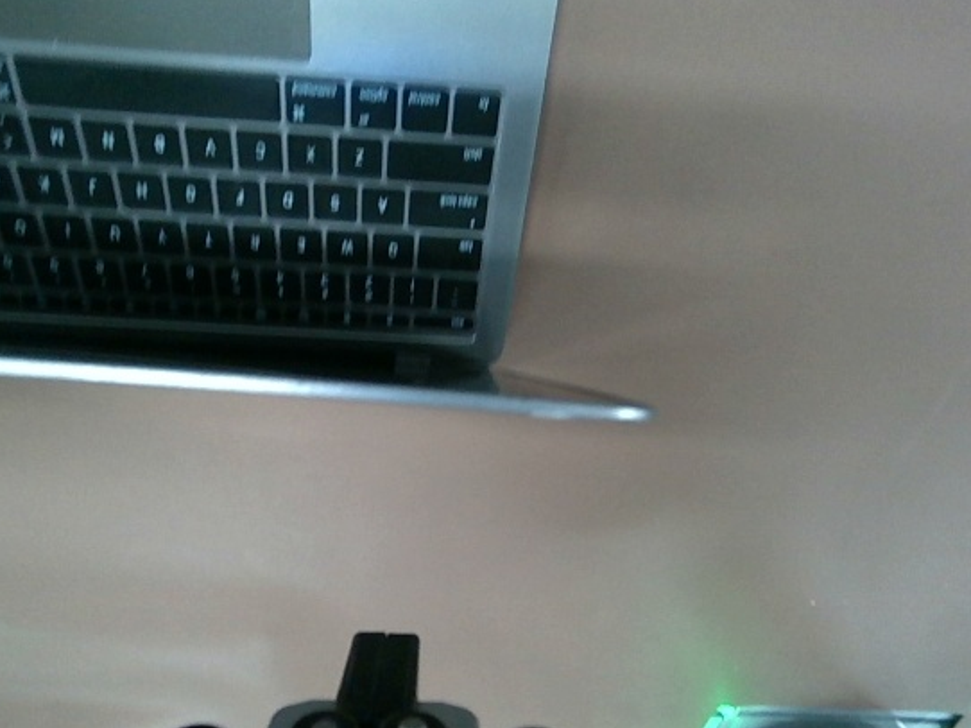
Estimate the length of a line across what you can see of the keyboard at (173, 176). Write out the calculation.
True span ≈ 10.6 cm
Opposite edges: (162, 325), (181, 69)
Span in pixels = √((181 − 162)² + (325 − 69)²) = 257 px
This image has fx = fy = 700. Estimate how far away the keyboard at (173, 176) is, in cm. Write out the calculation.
Depth = focal length × true span ÷ span in pixels = 700 × 10.6 ÷ 257 = 28.9 cm
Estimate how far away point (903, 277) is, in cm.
31.2
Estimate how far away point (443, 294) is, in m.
0.302
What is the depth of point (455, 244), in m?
0.289
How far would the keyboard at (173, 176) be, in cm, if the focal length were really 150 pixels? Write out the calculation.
Depth = focal length × true span ÷ span in pixels = 150 × 10.6 ÷ 257 = 6.2 cm
